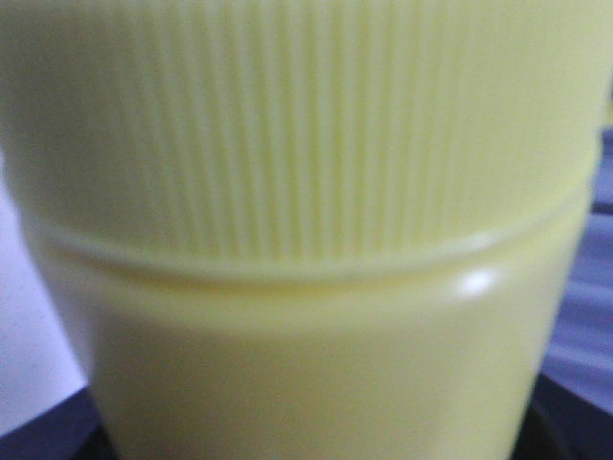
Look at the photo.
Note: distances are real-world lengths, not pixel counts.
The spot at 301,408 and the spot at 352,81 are 2.5 centimetres apart.
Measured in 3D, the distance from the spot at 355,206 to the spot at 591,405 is 3.1 centimetres.
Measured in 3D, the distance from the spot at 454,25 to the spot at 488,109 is 0.7 centimetres.
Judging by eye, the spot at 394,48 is 3.2 centimetres from the camera.
